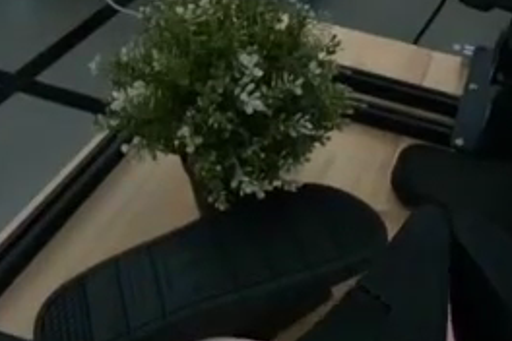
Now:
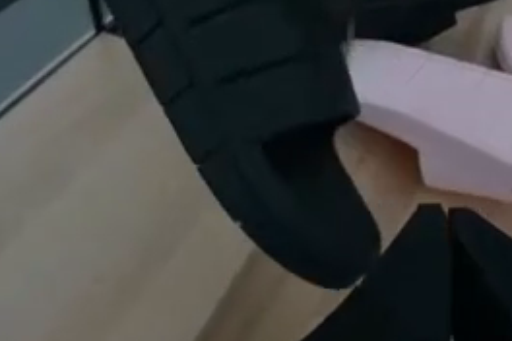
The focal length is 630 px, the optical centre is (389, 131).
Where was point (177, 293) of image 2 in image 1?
out of view
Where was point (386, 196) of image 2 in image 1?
out of view
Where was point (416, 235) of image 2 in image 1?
on the gripper
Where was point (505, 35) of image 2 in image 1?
hidden
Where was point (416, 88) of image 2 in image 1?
out of view
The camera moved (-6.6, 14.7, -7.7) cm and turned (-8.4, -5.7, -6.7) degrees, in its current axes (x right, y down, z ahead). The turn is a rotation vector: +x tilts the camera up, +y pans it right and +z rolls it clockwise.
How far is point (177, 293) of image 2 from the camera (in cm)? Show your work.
Same point in image 1: out of view, so can't triangulate
Estimated depth: about 38.9 cm
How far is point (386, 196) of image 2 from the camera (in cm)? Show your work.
Same point in image 1: out of view, so can't triangulate
Estimated depth: about 48.5 cm
